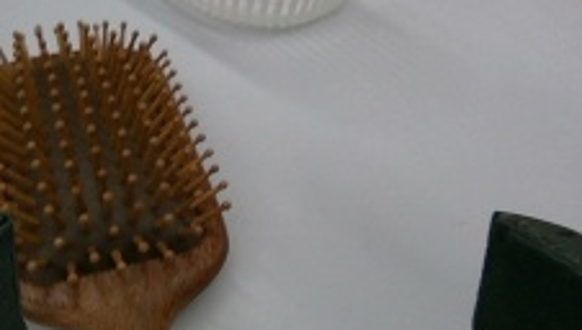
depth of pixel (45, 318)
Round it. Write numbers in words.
seventeen centimetres
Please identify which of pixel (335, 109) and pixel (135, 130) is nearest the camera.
pixel (135, 130)
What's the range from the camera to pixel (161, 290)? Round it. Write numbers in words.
eighteen centimetres
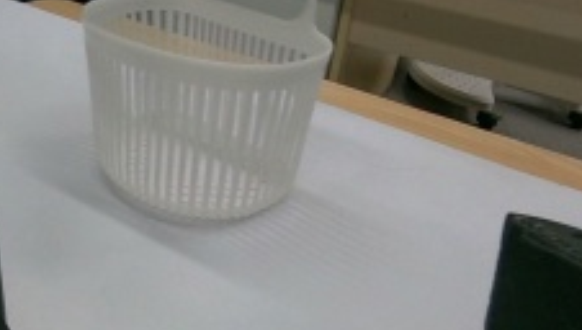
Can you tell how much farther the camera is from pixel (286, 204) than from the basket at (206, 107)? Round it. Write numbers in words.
seven centimetres
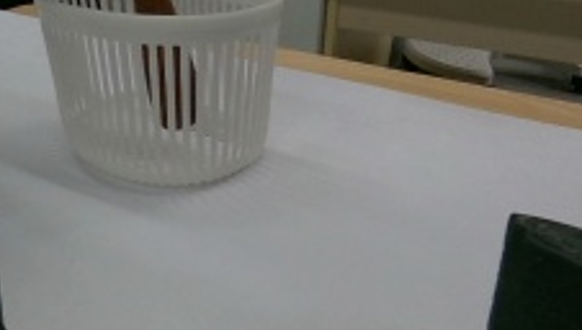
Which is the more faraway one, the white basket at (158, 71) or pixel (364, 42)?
pixel (364, 42)
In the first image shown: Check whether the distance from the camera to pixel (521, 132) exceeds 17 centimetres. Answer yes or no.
yes
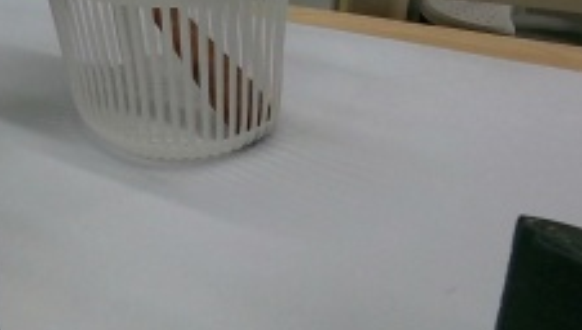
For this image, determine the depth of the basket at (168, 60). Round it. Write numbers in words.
twenty-six centimetres
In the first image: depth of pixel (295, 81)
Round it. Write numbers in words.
twenty-eight centimetres
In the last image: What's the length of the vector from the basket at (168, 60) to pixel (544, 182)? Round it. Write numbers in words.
eighteen centimetres
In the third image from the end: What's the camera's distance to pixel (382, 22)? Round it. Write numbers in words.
one hundred fifty-two centimetres
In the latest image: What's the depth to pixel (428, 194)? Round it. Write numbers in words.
twenty-seven centimetres
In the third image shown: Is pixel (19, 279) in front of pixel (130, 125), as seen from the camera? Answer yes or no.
yes
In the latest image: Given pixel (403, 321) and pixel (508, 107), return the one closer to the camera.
pixel (403, 321)
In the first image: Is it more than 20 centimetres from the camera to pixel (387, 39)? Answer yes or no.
yes
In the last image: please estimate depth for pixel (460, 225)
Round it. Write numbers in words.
twenty-five centimetres
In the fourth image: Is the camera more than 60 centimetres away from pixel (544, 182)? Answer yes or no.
no
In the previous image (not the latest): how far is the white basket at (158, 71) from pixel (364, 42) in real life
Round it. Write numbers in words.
one hundred fifty-eight centimetres
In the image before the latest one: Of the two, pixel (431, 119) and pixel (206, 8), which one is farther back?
pixel (431, 119)
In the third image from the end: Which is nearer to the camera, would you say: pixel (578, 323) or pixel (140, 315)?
pixel (578, 323)
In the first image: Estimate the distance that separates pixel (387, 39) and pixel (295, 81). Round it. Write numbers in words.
seven centimetres
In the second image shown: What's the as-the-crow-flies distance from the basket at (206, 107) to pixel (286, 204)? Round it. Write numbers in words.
nine centimetres
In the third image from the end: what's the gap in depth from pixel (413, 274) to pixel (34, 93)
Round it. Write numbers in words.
eleven centimetres
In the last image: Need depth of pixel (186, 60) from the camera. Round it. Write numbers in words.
twenty-six centimetres
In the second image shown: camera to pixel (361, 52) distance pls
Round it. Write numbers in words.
one hundred seventy-one centimetres
